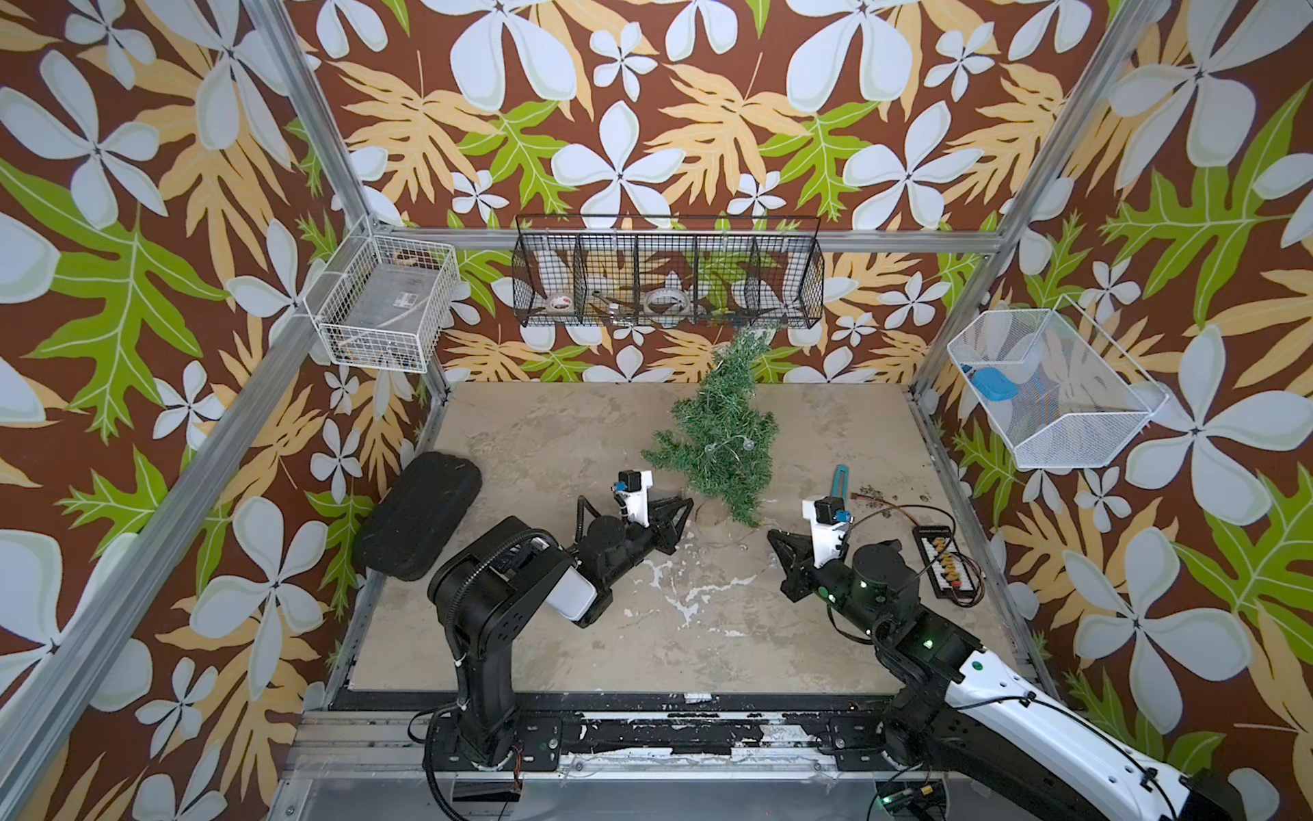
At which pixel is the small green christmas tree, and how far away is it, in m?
(721, 447), 0.784 m
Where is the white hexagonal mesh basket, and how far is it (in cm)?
(1078, 398), 80.0 cm
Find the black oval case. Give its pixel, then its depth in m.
(409, 529), 0.911 m
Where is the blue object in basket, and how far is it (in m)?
(991, 382), 0.881 m
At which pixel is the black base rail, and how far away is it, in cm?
(810, 730), 77.2 cm
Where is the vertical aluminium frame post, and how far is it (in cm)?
(995, 261), 97.7 cm
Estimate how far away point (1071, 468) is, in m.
0.804
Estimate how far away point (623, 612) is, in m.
0.889
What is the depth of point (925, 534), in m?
0.966
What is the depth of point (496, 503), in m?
1.036
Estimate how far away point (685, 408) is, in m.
0.771
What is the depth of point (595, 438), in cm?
113.9
